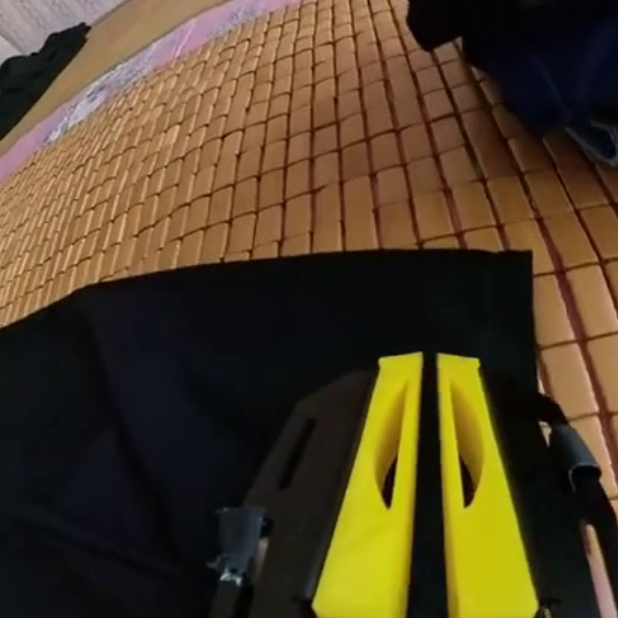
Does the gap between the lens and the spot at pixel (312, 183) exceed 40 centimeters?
Nope
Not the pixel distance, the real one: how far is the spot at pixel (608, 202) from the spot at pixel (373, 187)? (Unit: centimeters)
15.6 centimeters
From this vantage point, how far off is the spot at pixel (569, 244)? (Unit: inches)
8.0 inches
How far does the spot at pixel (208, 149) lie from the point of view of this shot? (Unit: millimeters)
414 millimeters
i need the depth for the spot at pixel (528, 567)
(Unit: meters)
0.052 meters
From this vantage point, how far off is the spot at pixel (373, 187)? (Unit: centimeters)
29.0 centimeters
